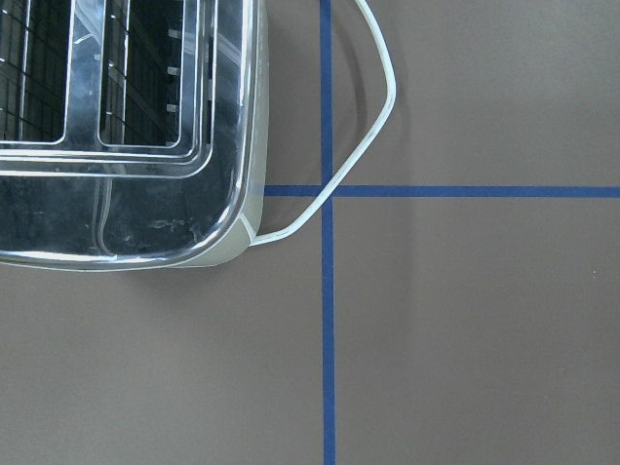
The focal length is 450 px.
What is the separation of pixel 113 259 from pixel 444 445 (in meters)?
0.325

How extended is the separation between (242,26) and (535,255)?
32.4cm

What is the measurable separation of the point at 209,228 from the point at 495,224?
28.8cm

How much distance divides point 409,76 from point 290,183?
0.146m

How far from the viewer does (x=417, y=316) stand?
0.396 m

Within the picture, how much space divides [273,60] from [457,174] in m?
0.194

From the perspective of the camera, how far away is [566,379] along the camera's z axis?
39.9cm

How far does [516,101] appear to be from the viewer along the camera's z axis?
0.414m

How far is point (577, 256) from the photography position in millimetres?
407

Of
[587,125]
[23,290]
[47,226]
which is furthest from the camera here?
[587,125]

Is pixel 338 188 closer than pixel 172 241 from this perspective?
No

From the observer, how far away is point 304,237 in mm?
396

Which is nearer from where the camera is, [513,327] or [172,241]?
[172,241]

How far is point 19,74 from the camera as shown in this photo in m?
0.235

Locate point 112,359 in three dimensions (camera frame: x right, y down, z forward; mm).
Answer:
(-167, 107, 381)

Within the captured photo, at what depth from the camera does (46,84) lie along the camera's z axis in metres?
0.259

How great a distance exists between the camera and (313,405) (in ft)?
1.269

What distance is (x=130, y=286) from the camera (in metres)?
0.386

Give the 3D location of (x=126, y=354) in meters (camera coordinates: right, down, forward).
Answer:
(-0.155, 0.103, 0.382)

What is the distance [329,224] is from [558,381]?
0.245 meters

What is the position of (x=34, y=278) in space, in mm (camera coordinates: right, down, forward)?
(-233, 39, 383)

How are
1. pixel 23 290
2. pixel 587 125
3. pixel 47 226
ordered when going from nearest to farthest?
pixel 47 226 < pixel 23 290 < pixel 587 125

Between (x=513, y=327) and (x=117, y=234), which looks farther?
(x=513, y=327)
